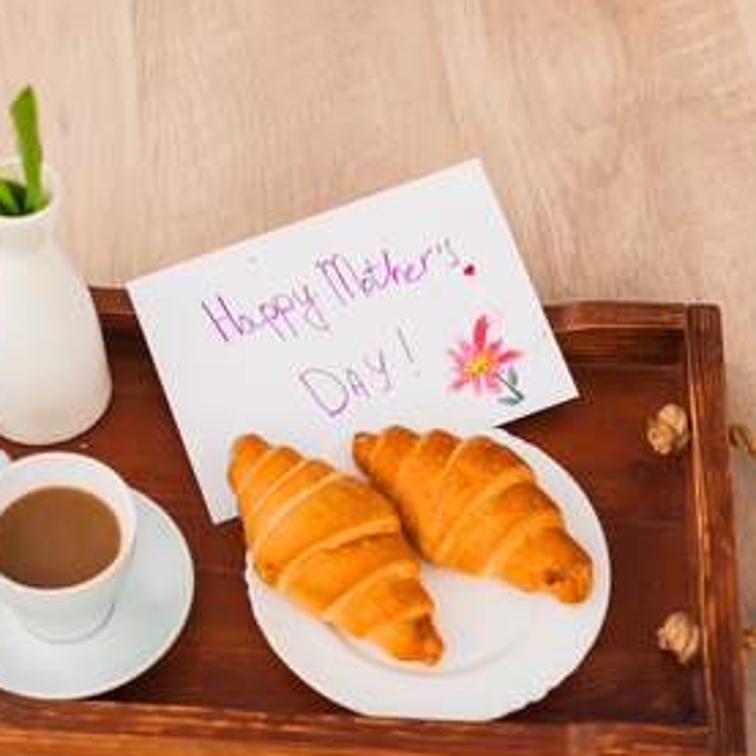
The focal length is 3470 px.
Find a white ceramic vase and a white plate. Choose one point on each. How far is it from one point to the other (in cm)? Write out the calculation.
White ceramic vase: pixel (36, 328), depth ≈ 174.9 cm
White plate: pixel (468, 623), depth ≈ 171.4 cm
Offset in the image plane ≈ 25.9 cm
Depth offset = 174.9 - 171.4 = 3.5 cm
Straight-line distance = √(offset in the image plane² + depth offset²) = √(25.9² + 3.5²) = 26.1 cm
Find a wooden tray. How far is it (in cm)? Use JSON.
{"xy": [230, 653], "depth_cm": 172.8}
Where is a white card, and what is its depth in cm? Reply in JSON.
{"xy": [353, 328], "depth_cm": 185.2}
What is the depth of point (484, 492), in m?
1.715
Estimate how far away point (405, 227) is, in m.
1.898
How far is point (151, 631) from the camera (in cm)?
170.9
